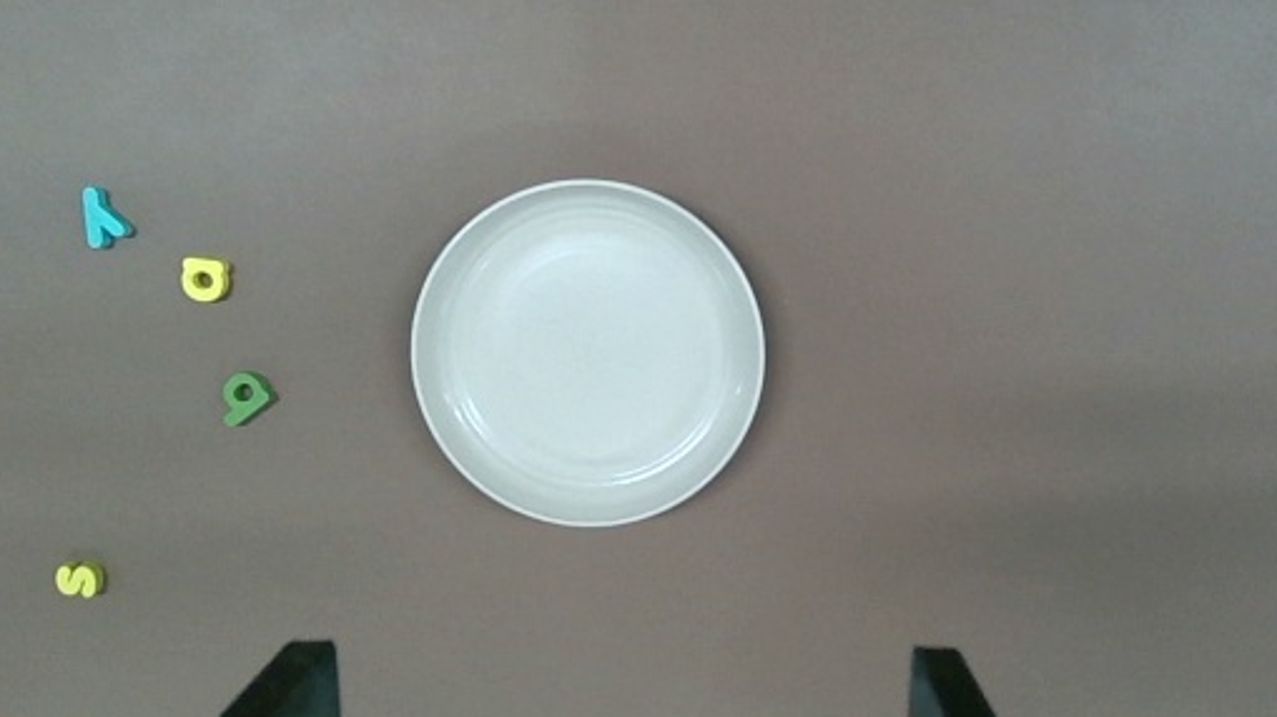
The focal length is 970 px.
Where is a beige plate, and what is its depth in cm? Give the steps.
Pixel: (590, 354)
Edges: (410, 354), (766, 354)
Size in the image = 766 - 410 = 356 px
Physical size ≈ 20.1 cm
Depth = focal length × physical size / size in the image = 970 × 20.1 / 356 = 54.8 cm
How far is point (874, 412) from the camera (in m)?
0.573
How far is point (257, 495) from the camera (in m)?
0.588
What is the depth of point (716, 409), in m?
0.564
